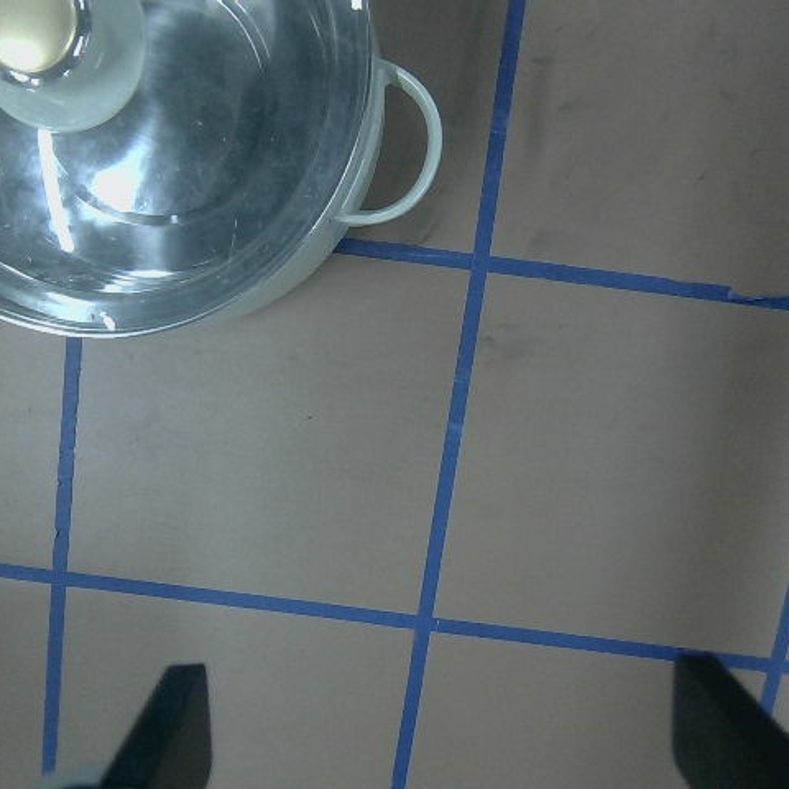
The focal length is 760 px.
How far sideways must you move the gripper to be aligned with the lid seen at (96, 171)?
left by 151 mm
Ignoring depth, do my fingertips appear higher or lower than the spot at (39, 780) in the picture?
higher
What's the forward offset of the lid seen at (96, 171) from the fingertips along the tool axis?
226 mm
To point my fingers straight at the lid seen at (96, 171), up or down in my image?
up
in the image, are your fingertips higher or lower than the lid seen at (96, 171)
lower
